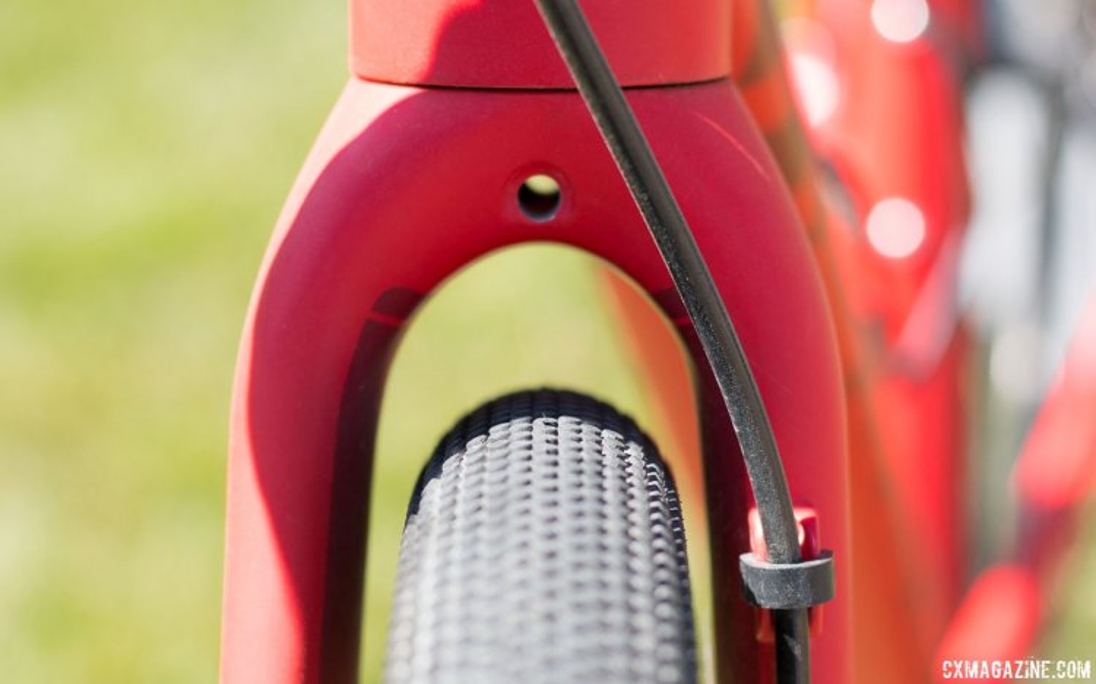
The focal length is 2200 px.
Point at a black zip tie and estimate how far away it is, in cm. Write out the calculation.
Position in the image: (786, 582)
Edge pixels: (743, 582), (832, 582)
Size in the image = 832 − 743 = 89 px
True size ≈ 1.1 cm
Distance from the camera = focal length × true size / size in the image = 2200 × 1.1 / 89 = 27.2 cm
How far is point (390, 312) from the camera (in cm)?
30.1
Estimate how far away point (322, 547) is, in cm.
29.9
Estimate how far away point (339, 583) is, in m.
0.30
